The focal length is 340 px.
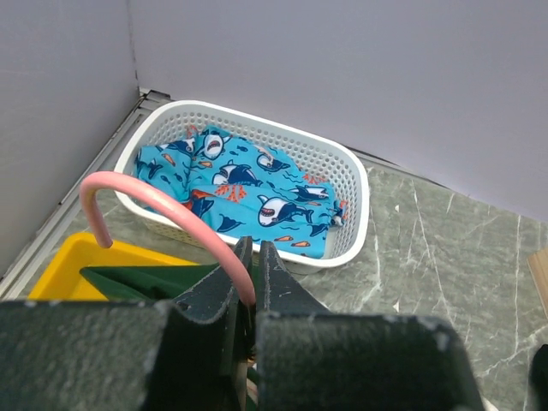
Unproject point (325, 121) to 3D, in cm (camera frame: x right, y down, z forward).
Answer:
(10.5, -17.2, 66.6)

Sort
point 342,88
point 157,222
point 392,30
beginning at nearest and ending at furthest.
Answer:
point 157,222 < point 392,30 < point 342,88

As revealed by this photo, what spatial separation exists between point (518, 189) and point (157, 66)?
752 mm

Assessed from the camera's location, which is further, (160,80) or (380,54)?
(160,80)

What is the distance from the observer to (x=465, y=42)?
1.625 ft

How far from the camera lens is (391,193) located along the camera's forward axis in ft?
2.130

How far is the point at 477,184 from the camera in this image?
68.4cm

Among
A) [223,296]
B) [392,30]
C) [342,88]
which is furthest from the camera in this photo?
[342,88]

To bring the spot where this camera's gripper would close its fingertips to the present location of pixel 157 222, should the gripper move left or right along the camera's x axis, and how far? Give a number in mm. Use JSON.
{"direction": "left", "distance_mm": 138}

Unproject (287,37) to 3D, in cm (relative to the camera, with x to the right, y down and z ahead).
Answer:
(2.4, -28.2, 55.1)

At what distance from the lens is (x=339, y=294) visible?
505 millimetres

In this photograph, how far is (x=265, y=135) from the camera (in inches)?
22.74

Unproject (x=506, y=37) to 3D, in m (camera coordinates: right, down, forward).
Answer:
(0.336, -0.245, 0.478)

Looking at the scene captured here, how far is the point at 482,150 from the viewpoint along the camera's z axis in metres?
0.626

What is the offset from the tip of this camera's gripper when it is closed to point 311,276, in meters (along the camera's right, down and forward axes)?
(0.064, 0.088, 0.363)

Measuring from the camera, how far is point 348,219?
0.524 metres

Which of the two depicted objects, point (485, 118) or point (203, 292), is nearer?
point (203, 292)

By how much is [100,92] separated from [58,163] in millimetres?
142

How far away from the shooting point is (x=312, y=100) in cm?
63.7

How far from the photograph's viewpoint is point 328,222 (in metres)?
0.477

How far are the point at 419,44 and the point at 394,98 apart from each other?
0.326 feet

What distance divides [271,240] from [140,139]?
0.241 meters

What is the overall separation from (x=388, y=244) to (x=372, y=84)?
0.280 meters

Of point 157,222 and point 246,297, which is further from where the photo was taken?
point 157,222

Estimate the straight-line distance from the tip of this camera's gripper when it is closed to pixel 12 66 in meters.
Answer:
0.408

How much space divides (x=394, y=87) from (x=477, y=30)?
5.49 inches

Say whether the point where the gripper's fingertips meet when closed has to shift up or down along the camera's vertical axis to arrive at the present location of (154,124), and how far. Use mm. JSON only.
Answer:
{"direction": "up", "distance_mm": 146}
